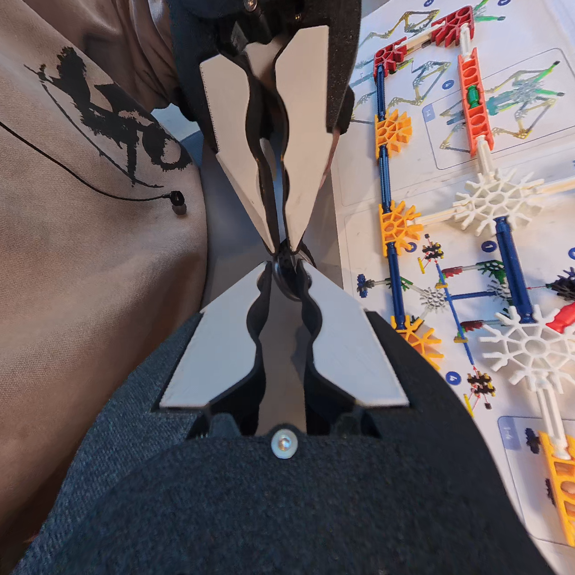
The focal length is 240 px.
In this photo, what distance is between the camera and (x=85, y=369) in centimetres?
15.9

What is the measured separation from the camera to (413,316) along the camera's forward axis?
142 mm

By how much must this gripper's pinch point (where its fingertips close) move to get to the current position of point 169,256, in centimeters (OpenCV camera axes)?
(-9.9, -1.1, 5.0)

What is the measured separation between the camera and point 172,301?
0.210 metres

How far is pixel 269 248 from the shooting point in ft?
0.486

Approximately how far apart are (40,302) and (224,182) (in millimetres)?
182

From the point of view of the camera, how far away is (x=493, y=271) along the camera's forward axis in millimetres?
129

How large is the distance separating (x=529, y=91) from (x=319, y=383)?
205 millimetres

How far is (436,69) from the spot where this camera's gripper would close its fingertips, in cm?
17.6

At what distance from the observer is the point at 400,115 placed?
17.6 centimetres

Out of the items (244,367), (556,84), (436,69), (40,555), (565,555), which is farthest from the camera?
(436,69)

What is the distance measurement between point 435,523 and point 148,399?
6.7 centimetres

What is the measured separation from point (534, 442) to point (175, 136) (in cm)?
43.9

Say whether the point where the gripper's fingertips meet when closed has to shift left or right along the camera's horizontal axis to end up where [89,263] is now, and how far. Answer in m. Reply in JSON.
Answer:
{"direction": "left", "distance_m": 0.141}

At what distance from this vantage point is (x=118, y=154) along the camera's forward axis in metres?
0.210

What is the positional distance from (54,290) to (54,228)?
0.043 m

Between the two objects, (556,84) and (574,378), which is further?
(556,84)

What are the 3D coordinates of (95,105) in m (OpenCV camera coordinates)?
(-0.167, -0.158, 0.209)

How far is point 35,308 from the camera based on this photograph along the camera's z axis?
147 mm

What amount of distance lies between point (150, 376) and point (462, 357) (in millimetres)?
144

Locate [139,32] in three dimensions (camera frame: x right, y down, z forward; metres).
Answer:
(-0.139, -0.239, 0.226)

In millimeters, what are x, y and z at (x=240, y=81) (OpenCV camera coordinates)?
(-23, -101, 118)

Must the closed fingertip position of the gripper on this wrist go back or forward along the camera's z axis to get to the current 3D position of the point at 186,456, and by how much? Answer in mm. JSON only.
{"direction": "back", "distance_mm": 103}

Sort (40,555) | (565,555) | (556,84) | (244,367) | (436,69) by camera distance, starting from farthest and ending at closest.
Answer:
(436,69)
(556,84)
(565,555)
(244,367)
(40,555)

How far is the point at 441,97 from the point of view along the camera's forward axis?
165mm

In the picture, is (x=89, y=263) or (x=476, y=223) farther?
(x=89, y=263)

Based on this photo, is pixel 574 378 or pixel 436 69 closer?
pixel 574 378
